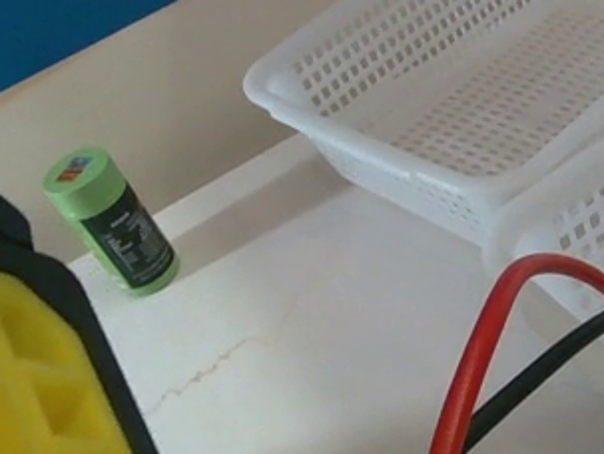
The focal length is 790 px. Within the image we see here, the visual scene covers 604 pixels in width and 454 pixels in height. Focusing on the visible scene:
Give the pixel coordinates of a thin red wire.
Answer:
(467, 383)

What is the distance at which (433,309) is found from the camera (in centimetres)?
49.3

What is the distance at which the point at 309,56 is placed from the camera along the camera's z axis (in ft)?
1.952

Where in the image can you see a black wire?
[555, 357]

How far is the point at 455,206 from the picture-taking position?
0.447 meters

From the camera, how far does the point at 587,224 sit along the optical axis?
0.396 metres

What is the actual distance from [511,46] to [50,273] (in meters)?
0.613

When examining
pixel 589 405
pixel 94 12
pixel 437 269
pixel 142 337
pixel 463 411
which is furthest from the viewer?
pixel 94 12

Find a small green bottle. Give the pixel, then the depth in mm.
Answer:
(112, 222), 563 mm

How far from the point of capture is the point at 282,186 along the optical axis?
650mm

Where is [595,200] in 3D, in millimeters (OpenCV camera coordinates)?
(152, -14, 393)

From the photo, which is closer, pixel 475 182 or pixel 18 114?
pixel 475 182

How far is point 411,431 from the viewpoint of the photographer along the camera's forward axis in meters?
0.433

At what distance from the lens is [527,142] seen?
0.571 metres

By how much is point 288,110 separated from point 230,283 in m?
0.139

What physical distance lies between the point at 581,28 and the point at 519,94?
0.097 metres

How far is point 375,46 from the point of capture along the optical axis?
625 mm

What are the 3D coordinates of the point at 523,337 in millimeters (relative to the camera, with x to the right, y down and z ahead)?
(131, 66, 450)

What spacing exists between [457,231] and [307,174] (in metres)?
0.166

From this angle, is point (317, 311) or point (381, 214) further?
point (381, 214)
